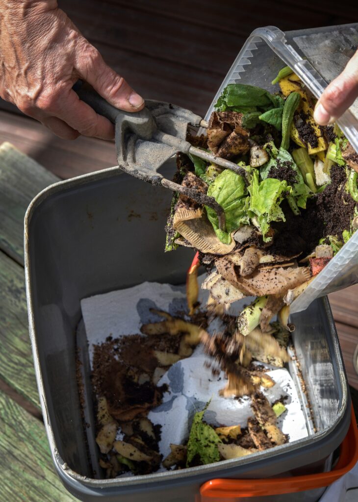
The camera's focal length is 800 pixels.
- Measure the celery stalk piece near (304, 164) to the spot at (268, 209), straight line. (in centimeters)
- around 7.3 cm
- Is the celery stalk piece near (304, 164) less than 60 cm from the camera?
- no
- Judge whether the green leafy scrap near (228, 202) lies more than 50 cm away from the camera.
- yes
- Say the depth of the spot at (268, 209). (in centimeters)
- around 72.5 cm
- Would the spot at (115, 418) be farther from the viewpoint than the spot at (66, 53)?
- yes
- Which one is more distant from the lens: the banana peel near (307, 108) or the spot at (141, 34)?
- the spot at (141, 34)
